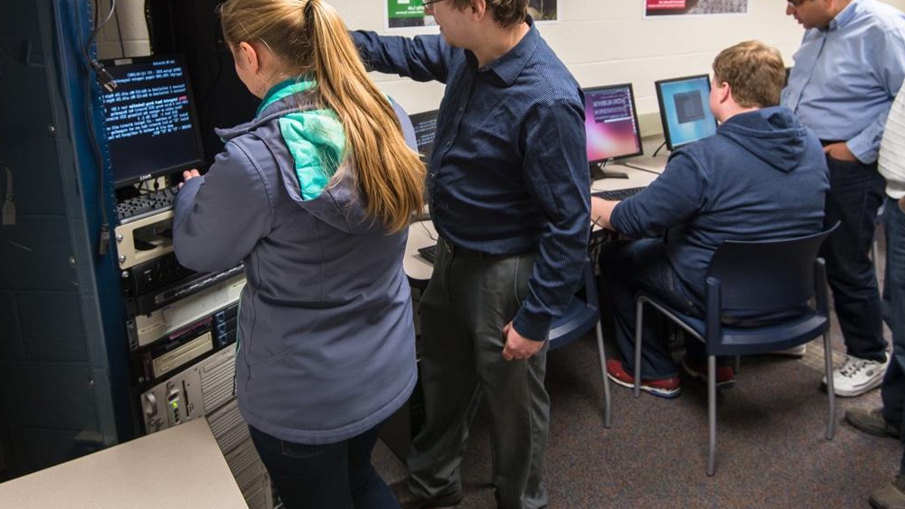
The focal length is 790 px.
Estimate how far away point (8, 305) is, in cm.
204.3
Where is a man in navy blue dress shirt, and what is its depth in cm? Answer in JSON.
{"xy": [489, 230], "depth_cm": 212.2}
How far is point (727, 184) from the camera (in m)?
2.642
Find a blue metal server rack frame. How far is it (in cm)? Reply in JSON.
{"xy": [49, 76], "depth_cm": 174.2}
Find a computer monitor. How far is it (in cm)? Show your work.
Pixel: (149, 120)
Edges: (149, 177), (151, 56)
Size in the image = √((151 − 149)² + (177 − 56)²) = 121 px
Actual size ≈ 33.8 cm
Distance from the camera = focal length × actual size ÷ size in the image = 790 × 33.8 ÷ 121 = 220.7 cm
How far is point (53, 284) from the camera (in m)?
1.919
